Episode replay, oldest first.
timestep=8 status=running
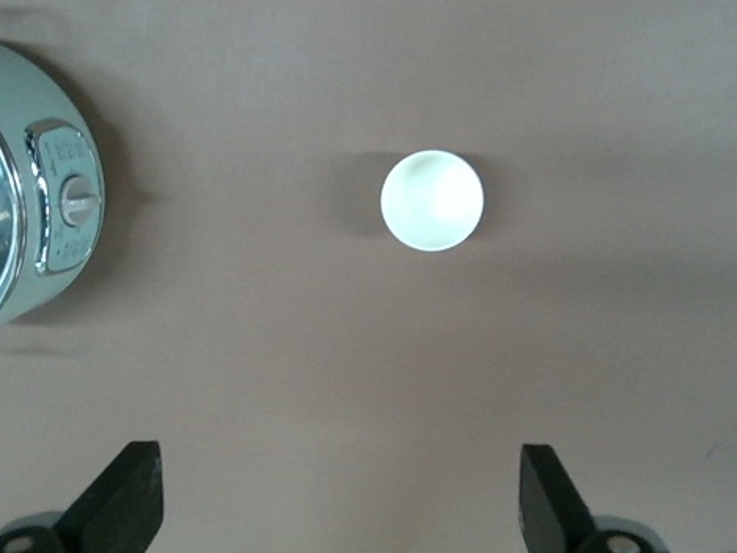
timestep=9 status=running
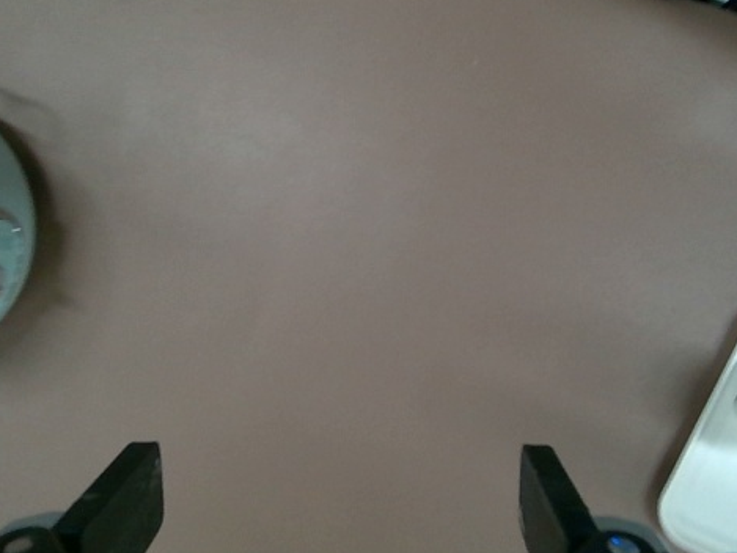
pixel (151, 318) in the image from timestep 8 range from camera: 595 mm.
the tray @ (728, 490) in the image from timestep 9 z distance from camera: 510 mm.
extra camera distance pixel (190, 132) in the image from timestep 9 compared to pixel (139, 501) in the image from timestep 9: 413 mm.
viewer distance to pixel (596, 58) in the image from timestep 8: 499 mm.
